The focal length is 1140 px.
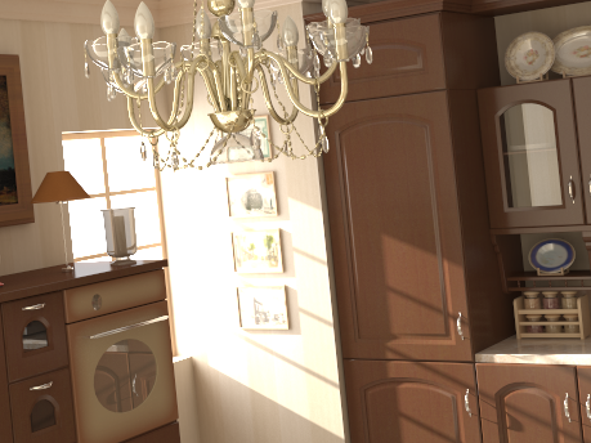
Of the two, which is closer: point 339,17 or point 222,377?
point 339,17

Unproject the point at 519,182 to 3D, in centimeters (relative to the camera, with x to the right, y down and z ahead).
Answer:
(93, -17, 493)

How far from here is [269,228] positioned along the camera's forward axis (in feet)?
17.0

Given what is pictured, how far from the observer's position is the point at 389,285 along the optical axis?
4946 millimetres

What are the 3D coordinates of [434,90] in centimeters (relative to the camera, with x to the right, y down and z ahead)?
(57, -54, 476)

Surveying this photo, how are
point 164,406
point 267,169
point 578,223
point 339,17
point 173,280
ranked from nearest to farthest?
point 339,17, point 164,406, point 578,223, point 267,169, point 173,280

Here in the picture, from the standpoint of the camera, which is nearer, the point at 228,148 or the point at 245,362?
the point at 228,148

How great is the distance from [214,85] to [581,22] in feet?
10.9

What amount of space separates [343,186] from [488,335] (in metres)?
0.87

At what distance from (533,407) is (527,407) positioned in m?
0.03

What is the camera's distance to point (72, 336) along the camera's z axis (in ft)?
13.3

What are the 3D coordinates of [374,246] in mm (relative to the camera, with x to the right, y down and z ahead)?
(330, 105, 4965)

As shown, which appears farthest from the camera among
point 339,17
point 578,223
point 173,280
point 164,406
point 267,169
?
point 173,280

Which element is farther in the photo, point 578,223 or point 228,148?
point 578,223

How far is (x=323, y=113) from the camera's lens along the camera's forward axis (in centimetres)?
195

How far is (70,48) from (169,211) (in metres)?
1.01

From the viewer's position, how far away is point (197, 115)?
5.32 m

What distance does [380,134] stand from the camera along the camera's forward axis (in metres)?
4.90

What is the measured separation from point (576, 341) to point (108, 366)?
6.40 feet

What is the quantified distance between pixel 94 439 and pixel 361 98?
6.02 feet

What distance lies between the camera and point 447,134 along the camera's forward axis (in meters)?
4.74

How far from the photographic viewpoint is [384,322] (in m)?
4.98

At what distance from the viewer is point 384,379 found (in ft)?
16.4
